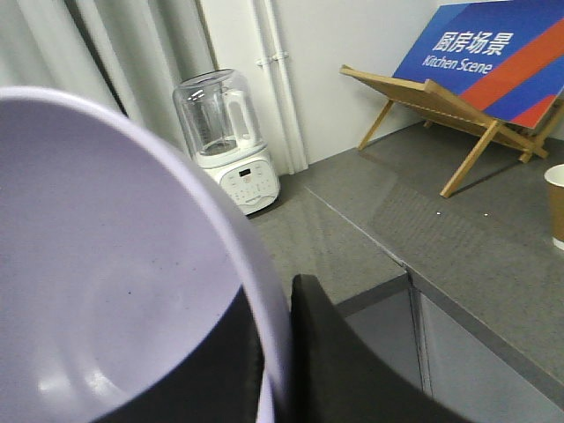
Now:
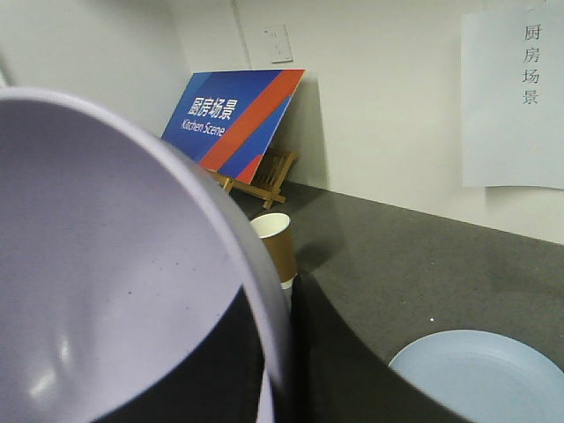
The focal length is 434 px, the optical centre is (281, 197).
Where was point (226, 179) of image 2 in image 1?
[493, 121]
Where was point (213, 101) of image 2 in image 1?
[473, 35]
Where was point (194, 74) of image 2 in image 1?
[441, 7]
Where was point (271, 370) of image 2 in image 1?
moved
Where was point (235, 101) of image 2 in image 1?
[510, 35]
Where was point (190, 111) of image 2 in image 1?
[437, 47]
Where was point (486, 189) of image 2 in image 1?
out of view
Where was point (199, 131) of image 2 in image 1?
[451, 68]
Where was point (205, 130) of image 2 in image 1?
[461, 67]
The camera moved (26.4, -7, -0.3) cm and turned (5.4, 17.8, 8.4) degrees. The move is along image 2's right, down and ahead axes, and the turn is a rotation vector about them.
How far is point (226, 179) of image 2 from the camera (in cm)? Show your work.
In image 1: (493, 121)
Lens distortion: small
Without the rotation = (493, 121) rotated by (-5.4, -17.8, -8.4) degrees = (334, 150)
Disparity in x = 334 - 226 = 108 px
Pixels from centre = 334 - 281 = 53 px
Depth = (focal length * move right - pixels from centre * move ahead) / disparity = (434 * 26.4 - 53 * (-0.3)) / 108 = (11457.6 - (-15.9)) / 108 = 11473.5 / 108 = 106.2 cm
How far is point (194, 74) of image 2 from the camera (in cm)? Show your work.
In image 1: (441, 7)
Lens distortion: small
Without the rotation = (441, 7) rotated by (-5.4, -17.8, -8.4) degrees = (273, 52)
Disparity in x = 273 - 194 = 79 px
Pixels from centre = 273 - 281 = -8 px
Depth = (focal length * move right - pixels from centre * move ahead) / disparity = (434 * 26.4 - (-8) * (-0.3)) / 79 = (11457.6 - 2.4) / 79 = 11455.2 / 79 = 145.0 cm
